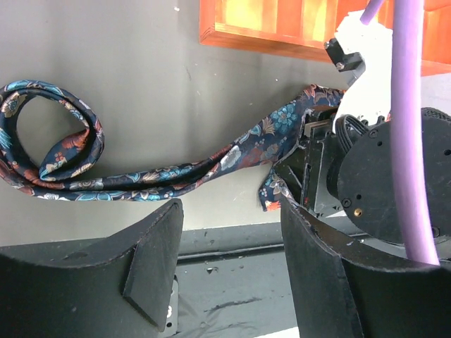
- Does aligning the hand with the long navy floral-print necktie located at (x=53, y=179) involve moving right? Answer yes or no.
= no
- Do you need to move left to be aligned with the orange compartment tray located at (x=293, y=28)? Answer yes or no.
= no
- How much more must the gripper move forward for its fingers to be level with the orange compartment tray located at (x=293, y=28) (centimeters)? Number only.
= 20.7
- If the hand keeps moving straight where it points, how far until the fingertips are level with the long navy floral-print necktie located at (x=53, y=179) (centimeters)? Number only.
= 5.2
